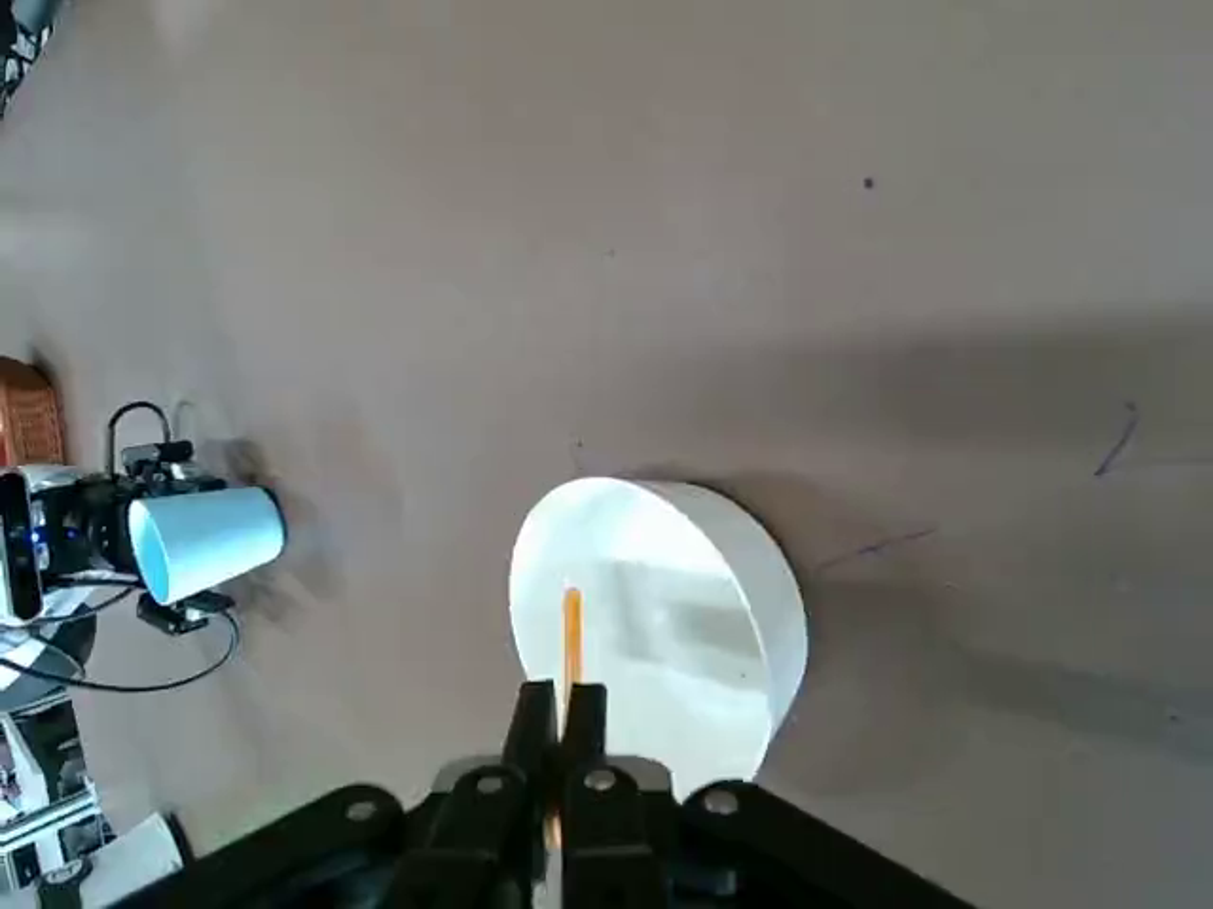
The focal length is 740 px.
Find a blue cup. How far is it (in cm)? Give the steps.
Position in the image: (203, 542)
Opposite edges: (132, 554), (286, 529)
Apparent span = √((286 − 132)² + (554 − 529)²) = 156 px
Real span ≈ 10.7 cm
Distance = focal length × real span ÷ apparent span = 740 × 10.7 ÷ 156 = 50.8 cm
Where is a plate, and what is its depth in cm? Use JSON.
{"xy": [656, 625], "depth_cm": 29.4}
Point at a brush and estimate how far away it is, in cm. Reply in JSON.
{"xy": [573, 646], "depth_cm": 19.8}
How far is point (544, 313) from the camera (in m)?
0.315
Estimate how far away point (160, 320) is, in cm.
64.1
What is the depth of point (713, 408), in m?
0.265
